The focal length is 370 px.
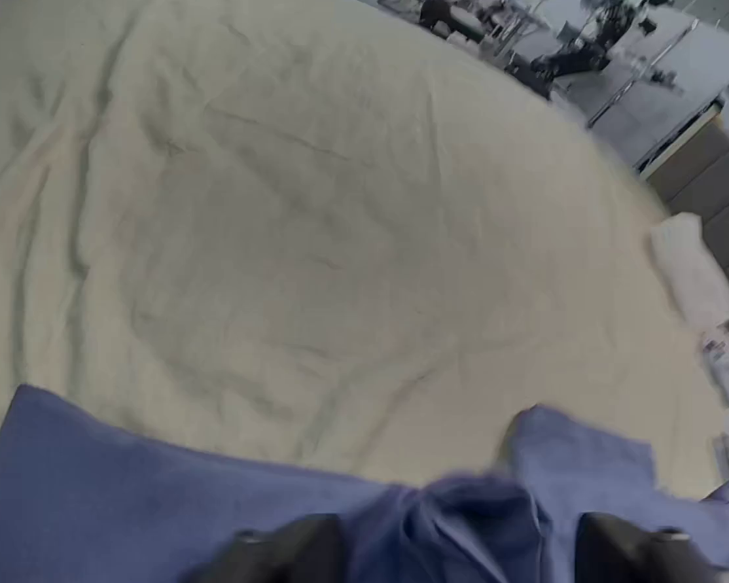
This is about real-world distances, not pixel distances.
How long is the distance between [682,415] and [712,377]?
0.22 meters

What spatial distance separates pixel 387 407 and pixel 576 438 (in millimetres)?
135

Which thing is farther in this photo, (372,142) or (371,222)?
(372,142)

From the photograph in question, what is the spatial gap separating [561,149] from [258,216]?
0.63 m

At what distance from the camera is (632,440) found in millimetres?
225

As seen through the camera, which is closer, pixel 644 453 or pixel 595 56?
pixel 644 453

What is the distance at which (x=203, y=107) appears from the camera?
262mm

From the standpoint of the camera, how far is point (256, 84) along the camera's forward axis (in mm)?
309

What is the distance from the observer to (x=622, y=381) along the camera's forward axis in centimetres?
26.9

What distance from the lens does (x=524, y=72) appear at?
218.5 cm

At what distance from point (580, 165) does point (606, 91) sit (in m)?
3.40

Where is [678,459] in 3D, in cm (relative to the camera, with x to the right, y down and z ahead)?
(29.9, 15.8, 24.0)

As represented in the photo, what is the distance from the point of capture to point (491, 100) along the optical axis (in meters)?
0.59

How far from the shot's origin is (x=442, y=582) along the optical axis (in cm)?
11.0

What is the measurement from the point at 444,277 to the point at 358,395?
0.367ft

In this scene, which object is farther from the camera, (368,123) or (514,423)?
(368,123)

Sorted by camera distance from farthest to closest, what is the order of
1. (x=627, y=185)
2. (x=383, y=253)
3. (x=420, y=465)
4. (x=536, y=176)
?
(x=627, y=185)
(x=536, y=176)
(x=383, y=253)
(x=420, y=465)

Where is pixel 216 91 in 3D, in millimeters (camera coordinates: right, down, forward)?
(-133, -170, 282)

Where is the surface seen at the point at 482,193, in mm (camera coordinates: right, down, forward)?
(111, -100, 347)

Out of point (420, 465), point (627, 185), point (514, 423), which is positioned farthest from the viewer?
point (627, 185)

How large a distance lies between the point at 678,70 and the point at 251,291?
11.824ft

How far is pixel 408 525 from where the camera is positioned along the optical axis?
12.4cm

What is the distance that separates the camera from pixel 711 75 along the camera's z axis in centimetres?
162.1
